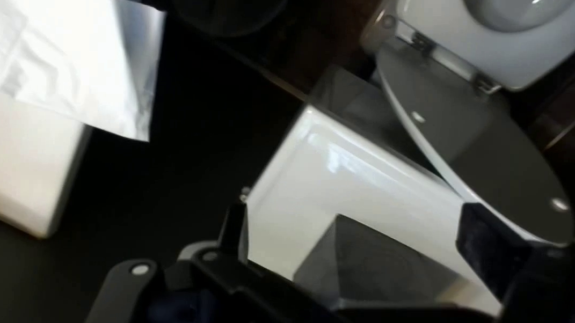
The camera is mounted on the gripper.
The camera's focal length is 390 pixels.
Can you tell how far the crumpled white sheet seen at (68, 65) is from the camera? around 29 centimeters
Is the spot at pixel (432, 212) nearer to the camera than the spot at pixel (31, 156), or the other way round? the spot at pixel (31, 156)
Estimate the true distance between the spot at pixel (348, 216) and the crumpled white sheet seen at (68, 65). around 30 centimeters
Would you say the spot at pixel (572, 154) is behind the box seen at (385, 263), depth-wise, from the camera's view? yes
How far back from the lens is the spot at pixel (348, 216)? around 44 centimeters
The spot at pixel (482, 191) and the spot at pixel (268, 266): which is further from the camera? the spot at pixel (268, 266)
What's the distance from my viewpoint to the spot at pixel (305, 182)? around 42 centimeters
